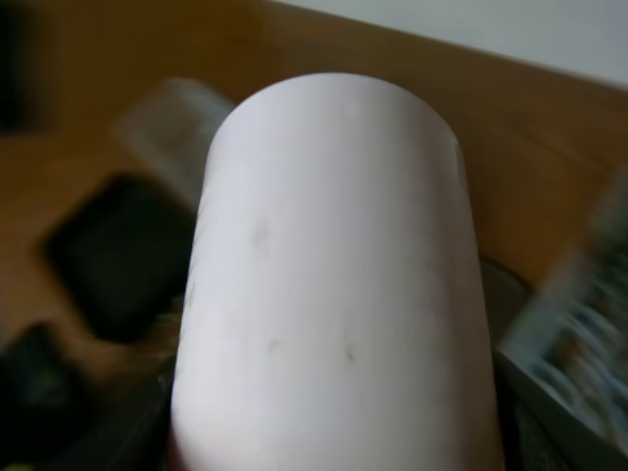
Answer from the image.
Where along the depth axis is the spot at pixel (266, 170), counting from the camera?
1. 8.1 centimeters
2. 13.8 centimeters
1
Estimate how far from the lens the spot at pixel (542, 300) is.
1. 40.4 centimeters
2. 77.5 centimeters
1
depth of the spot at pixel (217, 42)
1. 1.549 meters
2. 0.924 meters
2
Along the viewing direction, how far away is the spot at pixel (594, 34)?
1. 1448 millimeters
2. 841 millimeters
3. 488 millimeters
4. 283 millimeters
3
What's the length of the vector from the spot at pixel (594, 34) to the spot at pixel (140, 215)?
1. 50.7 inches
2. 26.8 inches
2
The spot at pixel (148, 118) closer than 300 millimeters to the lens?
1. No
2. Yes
1
